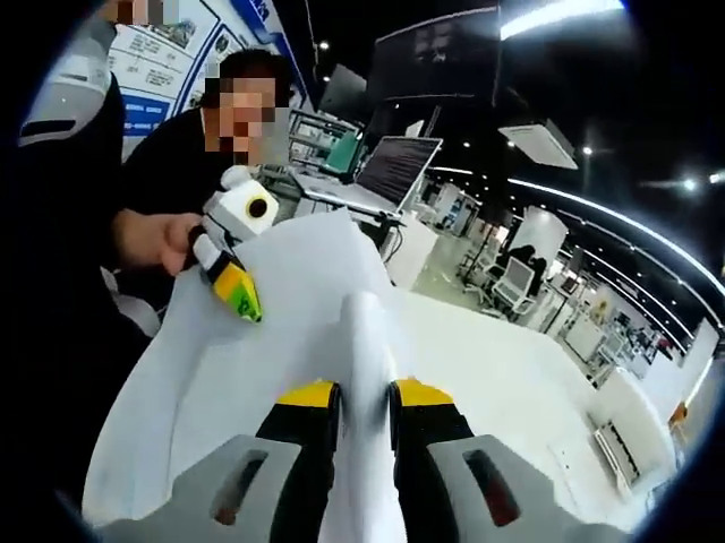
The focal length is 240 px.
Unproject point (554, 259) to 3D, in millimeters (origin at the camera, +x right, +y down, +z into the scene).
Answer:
(4536, -355, 4323)

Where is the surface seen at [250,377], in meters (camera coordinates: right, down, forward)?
(-0.085, 0.078, 0.156)

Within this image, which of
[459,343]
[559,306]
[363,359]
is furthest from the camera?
[559,306]

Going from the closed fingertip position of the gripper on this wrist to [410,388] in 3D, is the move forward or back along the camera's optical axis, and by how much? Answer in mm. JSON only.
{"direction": "back", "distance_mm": 30}

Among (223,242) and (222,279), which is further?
(223,242)

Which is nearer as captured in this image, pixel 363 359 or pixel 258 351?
pixel 363 359

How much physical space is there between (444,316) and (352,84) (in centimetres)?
146.6

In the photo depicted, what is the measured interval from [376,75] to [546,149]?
2.931 metres

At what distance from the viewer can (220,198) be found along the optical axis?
0.184 m

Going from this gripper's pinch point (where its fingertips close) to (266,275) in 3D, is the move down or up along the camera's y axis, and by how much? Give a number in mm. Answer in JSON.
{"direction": "up", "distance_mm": 55}

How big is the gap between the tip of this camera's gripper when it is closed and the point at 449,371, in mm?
277

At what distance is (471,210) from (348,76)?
465.1cm

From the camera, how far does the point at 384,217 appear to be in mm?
593

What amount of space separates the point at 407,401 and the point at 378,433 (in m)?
0.028

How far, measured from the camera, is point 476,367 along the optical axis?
386mm

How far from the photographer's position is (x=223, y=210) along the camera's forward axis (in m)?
0.187

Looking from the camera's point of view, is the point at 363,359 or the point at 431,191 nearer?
the point at 363,359

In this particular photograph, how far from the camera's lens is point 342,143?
1271 mm

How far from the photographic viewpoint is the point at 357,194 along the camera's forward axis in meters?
0.676

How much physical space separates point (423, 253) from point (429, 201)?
3976 millimetres

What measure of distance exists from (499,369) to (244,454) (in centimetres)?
49.6

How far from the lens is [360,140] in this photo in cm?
132.3

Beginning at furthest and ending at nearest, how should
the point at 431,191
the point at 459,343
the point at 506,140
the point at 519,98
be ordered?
the point at 431,191 → the point at 506,140 → the point at 519,98 → the point at 459,343

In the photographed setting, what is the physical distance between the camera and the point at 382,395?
0.106 meters

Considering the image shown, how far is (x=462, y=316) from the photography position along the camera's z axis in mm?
575

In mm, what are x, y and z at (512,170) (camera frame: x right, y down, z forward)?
(3168, -2219, 3992)

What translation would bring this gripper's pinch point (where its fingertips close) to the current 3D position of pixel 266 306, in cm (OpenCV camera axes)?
(-8.8, -3.0, 5.1)
